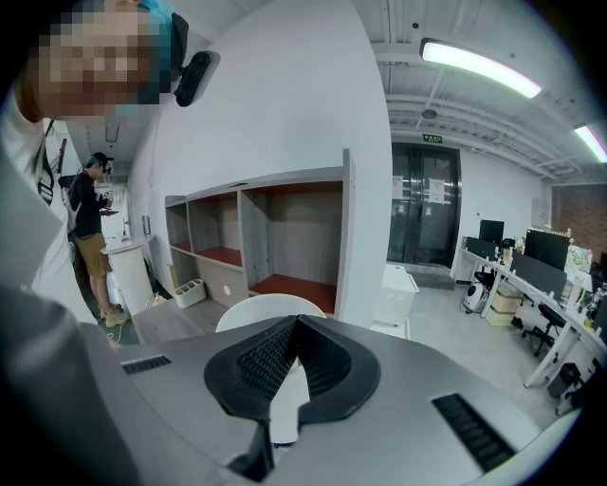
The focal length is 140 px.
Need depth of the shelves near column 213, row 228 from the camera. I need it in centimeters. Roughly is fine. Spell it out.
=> sixty-one centimetres
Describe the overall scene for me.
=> It's a fisheye view of a bright office or lab with white walls and long ceiling lights. A grey cubby unit with reddish bases sits in the middle, with desks and monitors on the right and dark double doors behind. One person with a blurred face is close on the left, and another in a dark top and tan shorts stands farther back.
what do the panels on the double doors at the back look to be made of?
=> Dark glass
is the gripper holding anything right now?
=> No, it doesn't appear to be holding anything
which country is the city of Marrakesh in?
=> Marrakesh is in Morocco.
